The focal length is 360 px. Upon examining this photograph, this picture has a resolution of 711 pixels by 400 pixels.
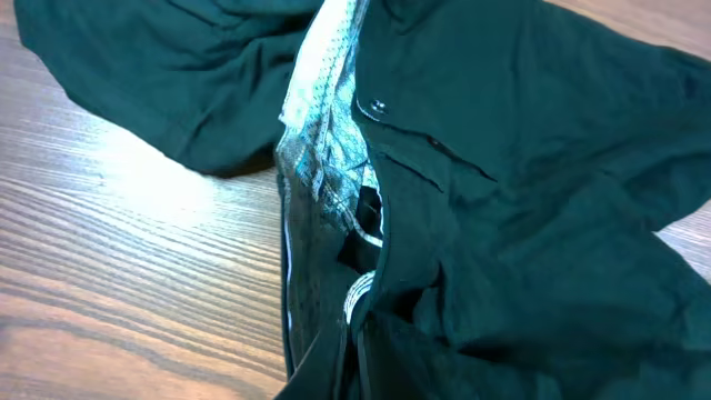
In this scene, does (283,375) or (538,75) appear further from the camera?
(538,75)

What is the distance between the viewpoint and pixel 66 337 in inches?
11.61

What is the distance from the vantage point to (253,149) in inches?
11.65

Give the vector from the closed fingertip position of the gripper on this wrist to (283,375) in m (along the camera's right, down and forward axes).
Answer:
(-0.063, 0.119, 0.220)

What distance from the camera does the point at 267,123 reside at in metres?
0.302

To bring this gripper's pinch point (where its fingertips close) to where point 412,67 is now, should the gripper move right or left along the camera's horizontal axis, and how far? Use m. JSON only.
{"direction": "right", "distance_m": 0.055}

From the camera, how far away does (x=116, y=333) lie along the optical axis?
11.82 inches

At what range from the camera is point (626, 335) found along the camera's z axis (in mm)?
357

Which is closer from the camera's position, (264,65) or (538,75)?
(264,65)

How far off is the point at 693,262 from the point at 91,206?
59.7 cm

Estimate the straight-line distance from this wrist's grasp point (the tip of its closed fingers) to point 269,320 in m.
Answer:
0.246

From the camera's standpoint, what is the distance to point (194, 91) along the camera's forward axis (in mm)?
299

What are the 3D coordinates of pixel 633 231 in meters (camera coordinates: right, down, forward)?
(0.281, 0.031, 0.361)

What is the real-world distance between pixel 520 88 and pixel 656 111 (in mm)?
153

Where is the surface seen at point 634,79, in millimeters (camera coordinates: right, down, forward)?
(292, -127, 374)

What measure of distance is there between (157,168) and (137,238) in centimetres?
6.3

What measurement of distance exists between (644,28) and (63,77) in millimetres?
580

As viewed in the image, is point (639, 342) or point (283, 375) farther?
point (639, 342)

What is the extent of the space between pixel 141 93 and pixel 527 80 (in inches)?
13.90

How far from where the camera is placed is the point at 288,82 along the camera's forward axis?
0.304 meters

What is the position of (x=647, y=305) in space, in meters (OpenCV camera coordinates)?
(0.293, 0.105, 0.358)

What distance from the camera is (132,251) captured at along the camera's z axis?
30.8 centimetres

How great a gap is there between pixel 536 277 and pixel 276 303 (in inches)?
9.68

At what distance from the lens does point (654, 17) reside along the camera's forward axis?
1.337ft

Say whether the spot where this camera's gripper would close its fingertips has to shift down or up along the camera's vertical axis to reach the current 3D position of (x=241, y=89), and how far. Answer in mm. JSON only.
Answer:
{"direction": "up", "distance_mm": 128}
